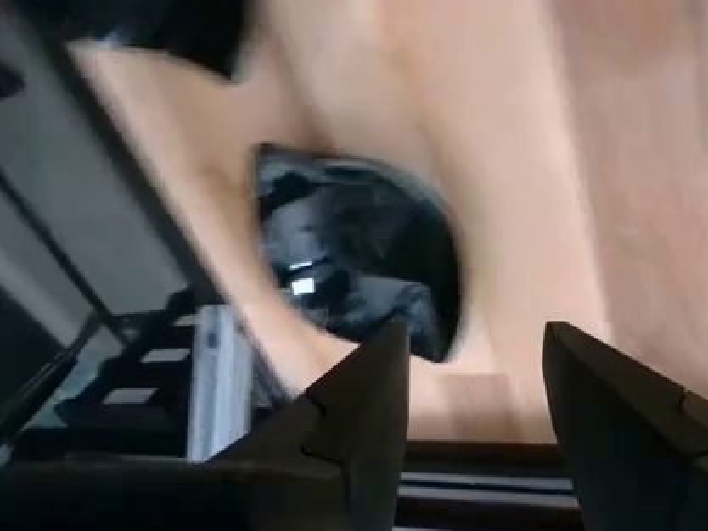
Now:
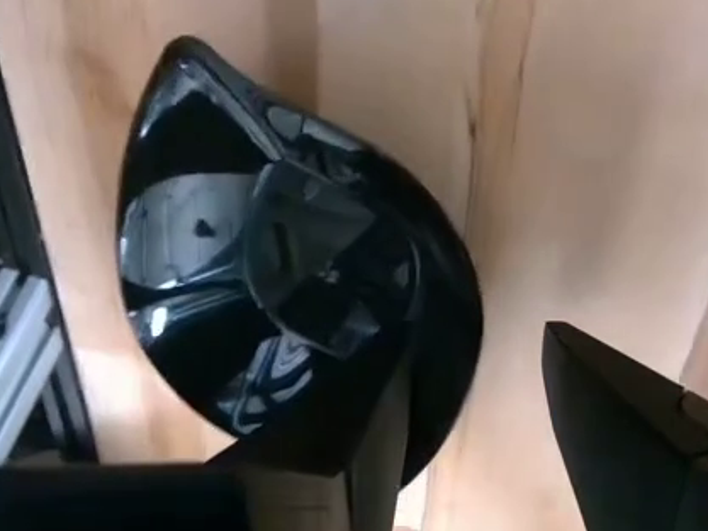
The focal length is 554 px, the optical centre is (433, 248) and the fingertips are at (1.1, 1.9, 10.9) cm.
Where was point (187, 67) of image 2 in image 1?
[268, 159]
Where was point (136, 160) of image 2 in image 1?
[262, 211]
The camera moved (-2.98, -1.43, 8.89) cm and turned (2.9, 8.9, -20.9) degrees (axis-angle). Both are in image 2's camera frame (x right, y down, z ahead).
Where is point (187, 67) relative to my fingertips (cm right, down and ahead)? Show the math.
In image 1: (268, 159)
Lens distortion: small
With the camera's turn undone = (268, 159) rotated by (-2.9, -8.9, 20.9) degrees = (214, 112)
Shift in y = 112 - 67 = 45 px
Pixels from centre = 112 - 248 = -136 px
Depth = (focal length * move down - pixels from centre * move ahead) / shift = (554 * (-1.43) - (-136) * 8.89) / 45 = (-792.22 - (-1209.04)) / 45 = 416.82 / 45 = 9.3 cm
Right of the camera = (x - centre x) * depth / focal length = (187 - 433) * 9.3 / 554 = -4.1 cm
Down from the camera = (y - centre y) * depth / focal length = (67 - 248) * 9.3 / 554 = -3.0 cm
Offset = (right, down, depth) - fingertips = (-4.1, -3.0, 9.3) - (1.1, 1.9, 10.9) = (-5.2, -4.9, -1.6) cm
Would the fingertips close on that exact spot? no
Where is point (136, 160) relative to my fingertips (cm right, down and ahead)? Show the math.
In image 1: (262, 211)
Lens distortion: small
With the camera's turn undone = (262, 211) rotated by (-2.9, -8.9, 20.9) degrees = (187, 159)
Shift in x = 187 - 136 = 51 px
Pixels from centre = 187 - 433 = -246 px
Depth = (focal length * move right - pixels from centre * move ahead) / shift = (554 * (-2.98) - (-246) * 8.89) / 51 = (-1650.92 - (-2186.94)) / 51 = 536.02 / 51 = 10.5 cm
Right of the camera = (x - centre x) * depth / focal length = (136 - 433) * 10.5 / 554 = -5.6 cm
Down from the camera = (y - centre y) * depth / focal length = (160 - 248) * 10.5 / 554 = -1.7 cm
Offset = (right, down, depth) - fingertips = (-5.6, -1.7, 10.5) - (1.1, 1.9, 10.9) = (-6.7, -3.6, -0.4) cm
Would the fingertips close on that exact spot? no
